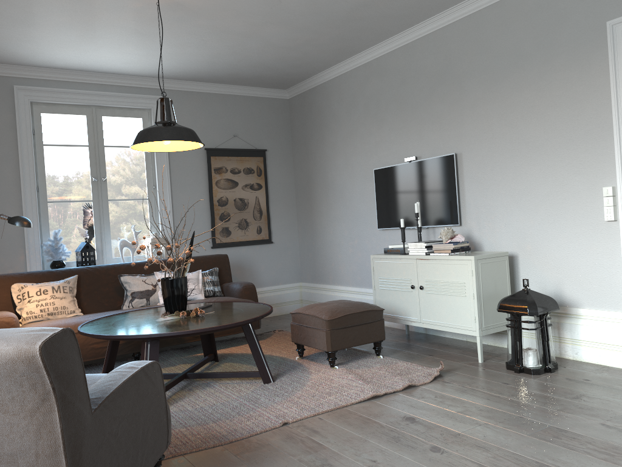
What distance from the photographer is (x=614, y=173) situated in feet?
11.3

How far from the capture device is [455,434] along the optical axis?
2.59 m

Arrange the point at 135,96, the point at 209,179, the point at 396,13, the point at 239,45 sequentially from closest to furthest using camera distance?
the point at 396,13, the point at 239,45, the point at 135,96, the point at 209,179

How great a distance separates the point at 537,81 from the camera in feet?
12.7

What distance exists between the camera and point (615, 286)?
349 centimetres

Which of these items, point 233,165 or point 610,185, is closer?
point 610,185

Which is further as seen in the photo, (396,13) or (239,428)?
(396,13)

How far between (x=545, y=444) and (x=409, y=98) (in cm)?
335

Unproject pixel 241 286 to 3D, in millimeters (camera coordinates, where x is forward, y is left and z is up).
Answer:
(5090, 657, -535)

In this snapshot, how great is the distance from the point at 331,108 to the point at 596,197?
3141 mm

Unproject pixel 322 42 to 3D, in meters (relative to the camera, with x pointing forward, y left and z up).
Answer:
(5.01, -0.10, 1.74)

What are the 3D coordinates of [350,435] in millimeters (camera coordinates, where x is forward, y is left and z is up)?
(2668, -197, -1015)

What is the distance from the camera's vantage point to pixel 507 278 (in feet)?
13.1

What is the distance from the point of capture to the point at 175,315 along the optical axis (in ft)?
11.9

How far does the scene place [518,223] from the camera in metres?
4.07

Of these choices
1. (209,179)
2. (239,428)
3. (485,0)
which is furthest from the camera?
(209,179)

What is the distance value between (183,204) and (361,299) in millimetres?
2207

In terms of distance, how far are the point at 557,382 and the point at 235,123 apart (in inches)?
175

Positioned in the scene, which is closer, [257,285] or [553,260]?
[553,260]

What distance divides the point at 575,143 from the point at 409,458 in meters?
2.46

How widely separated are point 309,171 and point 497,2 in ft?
9.63

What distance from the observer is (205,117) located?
241 inches

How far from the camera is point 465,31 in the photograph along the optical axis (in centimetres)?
437
